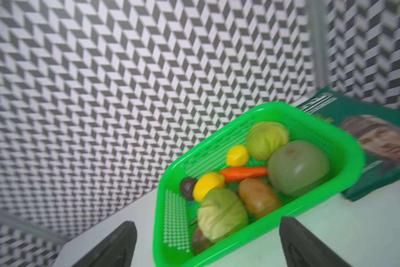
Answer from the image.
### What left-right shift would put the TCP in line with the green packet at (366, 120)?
right: 0.335 m

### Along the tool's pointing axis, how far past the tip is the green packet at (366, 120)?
0.220 m

